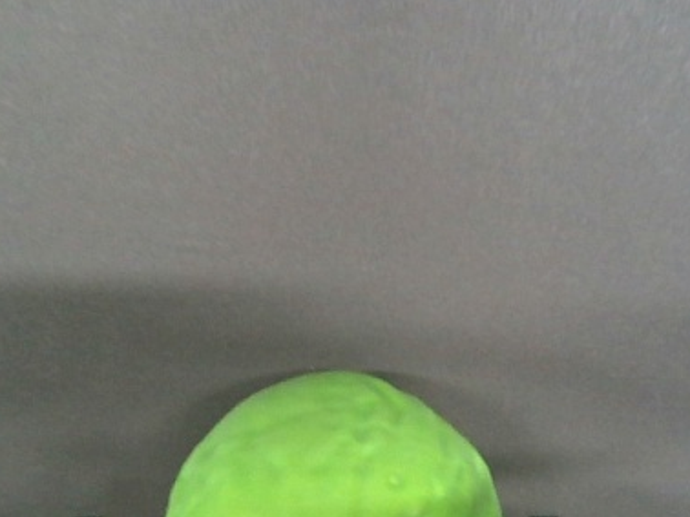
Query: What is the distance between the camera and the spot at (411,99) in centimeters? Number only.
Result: 15.9
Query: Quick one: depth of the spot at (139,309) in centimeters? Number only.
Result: 16.7
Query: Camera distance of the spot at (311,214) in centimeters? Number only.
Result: 16.3
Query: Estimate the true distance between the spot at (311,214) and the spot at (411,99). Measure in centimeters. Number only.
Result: 3.4
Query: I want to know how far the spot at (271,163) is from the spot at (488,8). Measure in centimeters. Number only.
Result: 5.8
